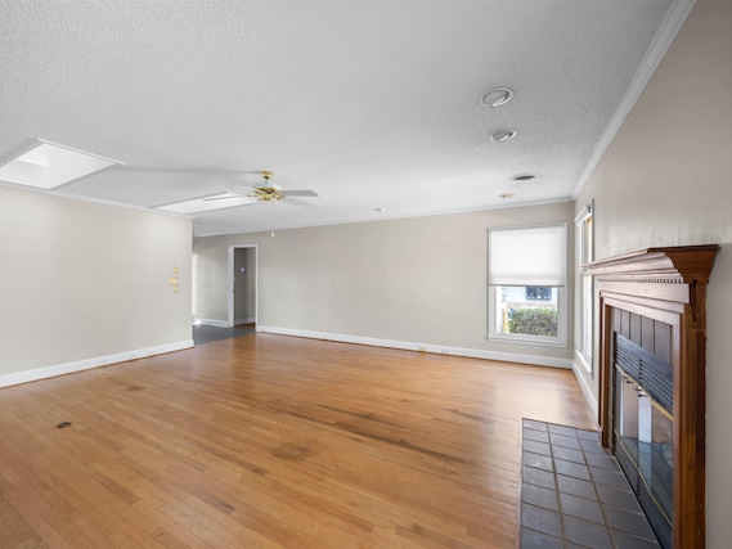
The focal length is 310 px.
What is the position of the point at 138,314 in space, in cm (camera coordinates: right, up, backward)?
(-380, -66, -501)

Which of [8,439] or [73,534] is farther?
[8,439]

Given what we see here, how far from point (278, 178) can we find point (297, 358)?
3.00 metres

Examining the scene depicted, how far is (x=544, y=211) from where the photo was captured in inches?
191

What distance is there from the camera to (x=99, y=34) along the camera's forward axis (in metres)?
1.39

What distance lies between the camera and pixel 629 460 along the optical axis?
2.15 m

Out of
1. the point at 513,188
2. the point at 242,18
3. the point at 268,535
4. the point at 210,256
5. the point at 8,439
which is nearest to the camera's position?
the point at 242,18

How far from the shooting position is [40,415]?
288 centimetres

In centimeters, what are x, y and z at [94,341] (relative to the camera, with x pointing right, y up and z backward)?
(-405, -99, -444)

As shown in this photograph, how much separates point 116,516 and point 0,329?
361 centimetres

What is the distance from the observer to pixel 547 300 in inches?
192

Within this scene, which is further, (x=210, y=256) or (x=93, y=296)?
(x=210, y=256)

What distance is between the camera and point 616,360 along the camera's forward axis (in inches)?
98.0

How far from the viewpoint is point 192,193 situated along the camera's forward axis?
13.9 ft

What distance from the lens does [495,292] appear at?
5.18 metres

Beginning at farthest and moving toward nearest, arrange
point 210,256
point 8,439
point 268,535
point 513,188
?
point 210,256 → point 513,188 → point 8,439 → point 268,535

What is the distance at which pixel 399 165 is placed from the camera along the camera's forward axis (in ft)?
10.7

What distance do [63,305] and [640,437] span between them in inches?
247

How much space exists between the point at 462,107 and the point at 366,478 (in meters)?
2.57

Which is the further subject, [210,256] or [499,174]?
[210,256]

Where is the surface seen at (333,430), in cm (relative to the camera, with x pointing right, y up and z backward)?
(-30, -138, -279)

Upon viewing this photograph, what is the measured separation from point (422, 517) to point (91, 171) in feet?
14.5

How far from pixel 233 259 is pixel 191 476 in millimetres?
6589
